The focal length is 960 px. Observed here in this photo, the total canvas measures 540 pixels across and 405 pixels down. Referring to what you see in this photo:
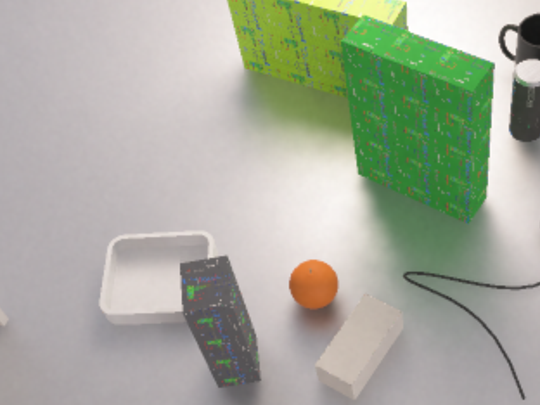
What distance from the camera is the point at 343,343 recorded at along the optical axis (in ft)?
4.214

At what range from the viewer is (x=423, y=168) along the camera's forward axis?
1.385 m

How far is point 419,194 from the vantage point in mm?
1443

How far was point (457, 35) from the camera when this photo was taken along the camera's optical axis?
1648 millimetres

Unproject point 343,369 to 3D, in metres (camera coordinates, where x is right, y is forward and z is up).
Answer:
(0.098, 1.262, -0.222)

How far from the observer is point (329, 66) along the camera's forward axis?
1.561 metres

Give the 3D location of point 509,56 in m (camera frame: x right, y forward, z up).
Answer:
(0.388, 1.563, 0.235)

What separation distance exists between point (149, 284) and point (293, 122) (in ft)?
1.213

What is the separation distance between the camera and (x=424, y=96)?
1256 mm

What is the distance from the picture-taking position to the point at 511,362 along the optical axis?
1.279 m

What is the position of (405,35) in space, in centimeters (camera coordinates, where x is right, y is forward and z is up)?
(17.8, 126.6, 21.7)

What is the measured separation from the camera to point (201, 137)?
1605mm

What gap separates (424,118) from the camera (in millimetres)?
1292
